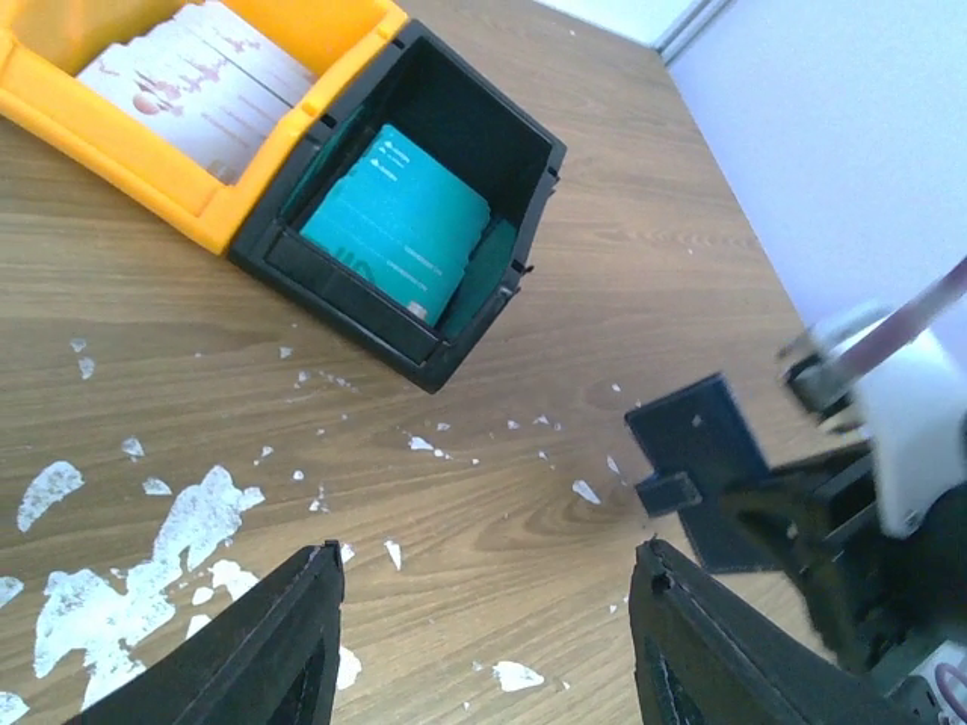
<question>Does aligning the hand with the orange bin located at (52, 38) involve moving right? Reply YES or NO.</question>
<answer>NO.</answer>
<question>I need to center on the black bin located at (417, 86). Shift left or right?</question>
<answer>Left.</answer>
<question>distance from camera to the black bin located at (417, 86)? Use cm. No need to be exact.</question>
<answer>37 cm.</answer>
<question>How far forward must the end effector still travel before its fingertips draw level with the orange bin located at (52, 38)? Use cm. No need to be exact.</question>
<answer>22 cm.</answer>
